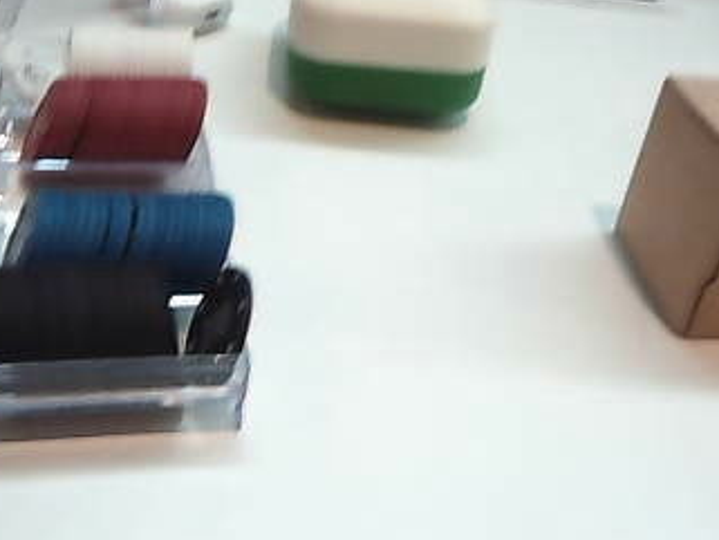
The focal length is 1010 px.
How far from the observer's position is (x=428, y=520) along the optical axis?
0.891 feet

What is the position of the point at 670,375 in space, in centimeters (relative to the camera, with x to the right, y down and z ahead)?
(10.0, 3.4, 33.3)

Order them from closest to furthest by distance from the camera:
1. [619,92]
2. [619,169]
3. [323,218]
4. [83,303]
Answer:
[83,303]
[323,218]
[619,169]
[619,92]

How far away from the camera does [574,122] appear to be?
0.470 metres

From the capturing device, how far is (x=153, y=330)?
0.267 meters

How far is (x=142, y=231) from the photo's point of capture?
0.297 m

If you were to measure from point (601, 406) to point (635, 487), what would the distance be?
0.031 meters

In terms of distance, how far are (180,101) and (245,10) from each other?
0.604 feet

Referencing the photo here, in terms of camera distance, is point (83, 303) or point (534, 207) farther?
point (534, 207)

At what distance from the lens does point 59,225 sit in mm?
293

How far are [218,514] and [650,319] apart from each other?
6.76 inches

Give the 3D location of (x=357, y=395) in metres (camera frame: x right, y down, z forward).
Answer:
(-0.001, 0.038, 0.306)

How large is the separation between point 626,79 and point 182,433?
0.326 metres

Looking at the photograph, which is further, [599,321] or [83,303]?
[599,321]

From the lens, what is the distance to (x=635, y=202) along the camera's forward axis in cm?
37.9

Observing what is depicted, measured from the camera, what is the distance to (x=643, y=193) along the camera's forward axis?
0.371m

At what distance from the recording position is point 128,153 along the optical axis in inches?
13.99

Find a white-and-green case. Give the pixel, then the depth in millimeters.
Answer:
(390, 21), 413 millimeters

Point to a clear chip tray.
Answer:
(113,373)
